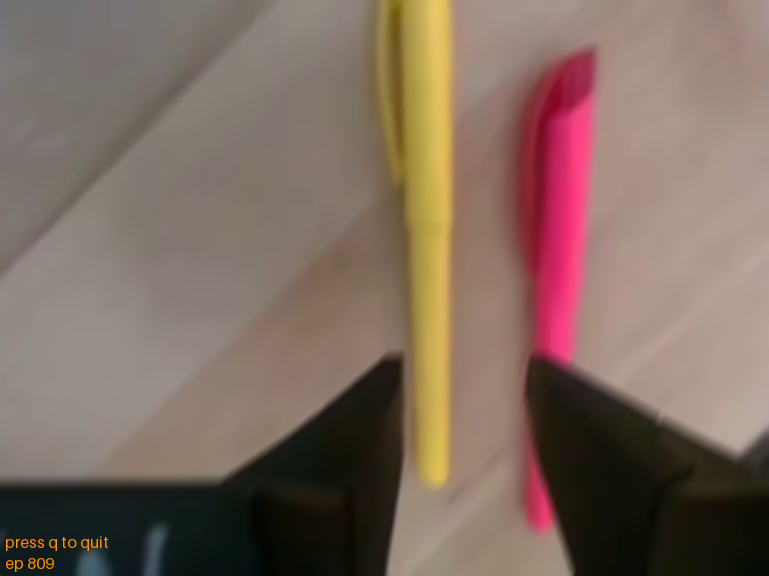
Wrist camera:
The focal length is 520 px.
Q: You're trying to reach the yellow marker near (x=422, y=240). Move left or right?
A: left
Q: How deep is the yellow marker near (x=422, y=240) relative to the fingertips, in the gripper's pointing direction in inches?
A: around 0.9 inches
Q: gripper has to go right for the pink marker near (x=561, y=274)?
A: yes
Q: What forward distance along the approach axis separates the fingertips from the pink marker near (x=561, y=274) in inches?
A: around 1.2 inches
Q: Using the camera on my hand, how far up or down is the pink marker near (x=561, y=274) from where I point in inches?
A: up 0.6 inches
